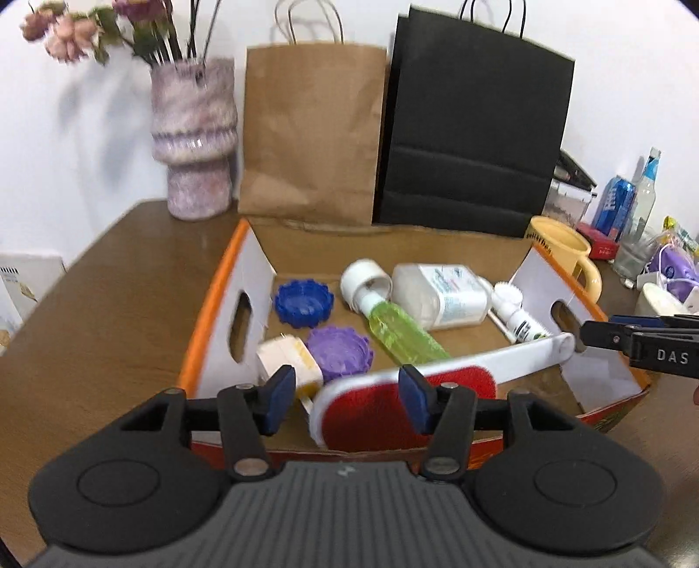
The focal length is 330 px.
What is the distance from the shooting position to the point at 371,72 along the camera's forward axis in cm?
37.0

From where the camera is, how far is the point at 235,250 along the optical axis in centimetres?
25.6

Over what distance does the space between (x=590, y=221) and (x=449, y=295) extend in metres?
0.548

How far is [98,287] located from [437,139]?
0.463 meters

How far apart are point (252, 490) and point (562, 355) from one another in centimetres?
29.9

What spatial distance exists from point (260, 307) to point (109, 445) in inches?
8.97

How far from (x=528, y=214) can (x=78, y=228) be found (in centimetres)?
91.7

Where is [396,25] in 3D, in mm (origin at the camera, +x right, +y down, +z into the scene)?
(67, -366, 336)

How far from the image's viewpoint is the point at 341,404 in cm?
17.0

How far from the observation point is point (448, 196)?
0.430 meters

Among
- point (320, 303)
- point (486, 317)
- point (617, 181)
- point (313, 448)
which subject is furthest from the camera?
point (617, 181)

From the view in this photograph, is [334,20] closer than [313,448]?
No

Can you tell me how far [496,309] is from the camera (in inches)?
12.84

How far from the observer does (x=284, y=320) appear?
28.9 cm

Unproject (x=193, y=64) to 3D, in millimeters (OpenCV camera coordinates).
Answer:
(-194, -287, 304)

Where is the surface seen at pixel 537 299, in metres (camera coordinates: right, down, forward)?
(0.217, 0.009, 0.328)

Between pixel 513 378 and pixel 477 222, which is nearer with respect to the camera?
pixel 513 378

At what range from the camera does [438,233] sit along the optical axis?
329 mm

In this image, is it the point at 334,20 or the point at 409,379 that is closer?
the point at 409,379

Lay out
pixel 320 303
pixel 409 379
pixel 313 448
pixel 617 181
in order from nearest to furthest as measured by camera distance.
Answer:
pixel 409 379, pixel 313 448, pixel 320 303, pixel 617 181

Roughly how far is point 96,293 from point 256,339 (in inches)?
8.84

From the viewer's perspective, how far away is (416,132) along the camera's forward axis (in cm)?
38.2

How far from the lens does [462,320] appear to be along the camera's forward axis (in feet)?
0.972
